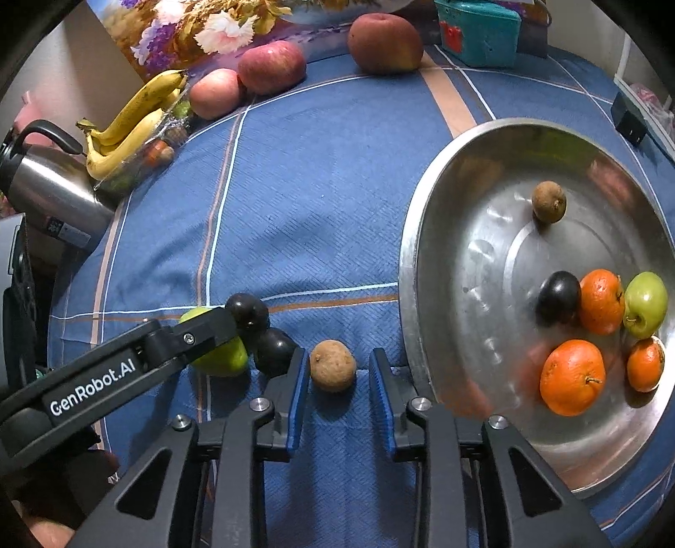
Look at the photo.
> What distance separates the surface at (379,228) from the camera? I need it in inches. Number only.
6.0
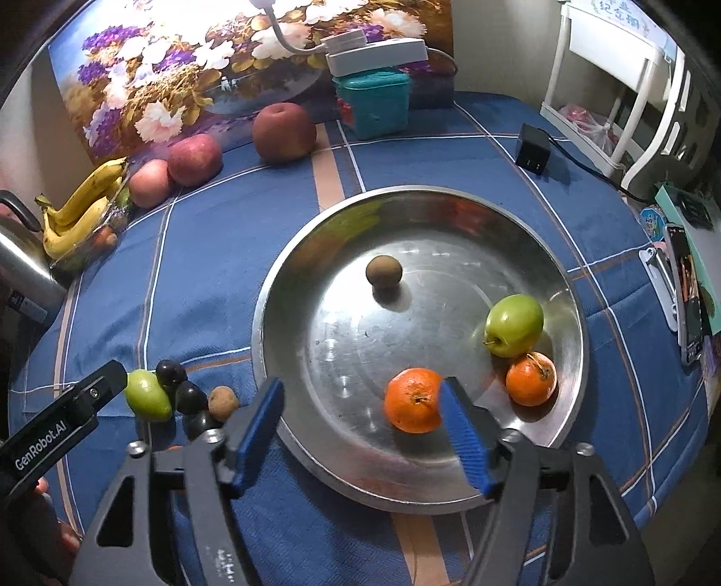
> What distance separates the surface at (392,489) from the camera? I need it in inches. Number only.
5.2
